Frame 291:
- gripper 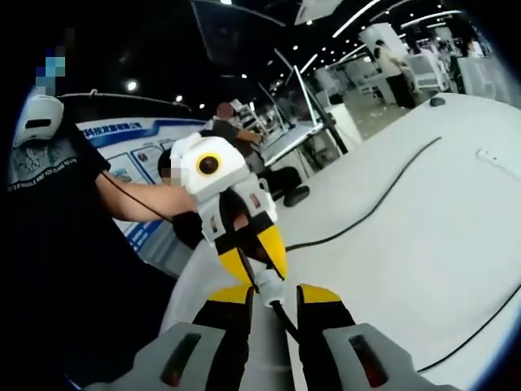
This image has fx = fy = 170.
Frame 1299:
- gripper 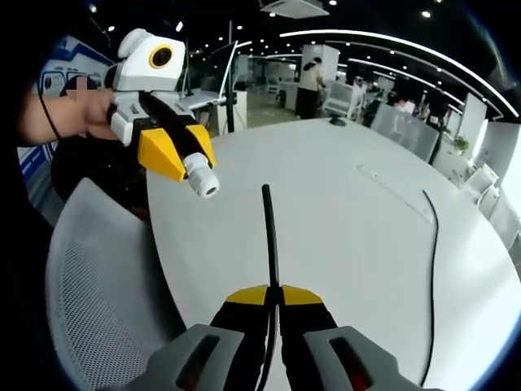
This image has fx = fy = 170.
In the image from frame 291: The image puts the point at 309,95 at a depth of 0.589 m.
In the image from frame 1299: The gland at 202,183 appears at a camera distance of 0.107 m.
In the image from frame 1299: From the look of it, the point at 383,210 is 0.356 m from the camera.
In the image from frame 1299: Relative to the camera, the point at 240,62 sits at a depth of 3.660 m.
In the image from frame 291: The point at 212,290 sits 0.302 m from the camera.
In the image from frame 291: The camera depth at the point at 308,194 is 0.545 m.
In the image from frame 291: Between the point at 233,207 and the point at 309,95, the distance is 0.617 m.
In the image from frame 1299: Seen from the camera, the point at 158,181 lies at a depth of 0.407 m.
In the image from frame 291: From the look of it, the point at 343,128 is 1.660 m from the camera.
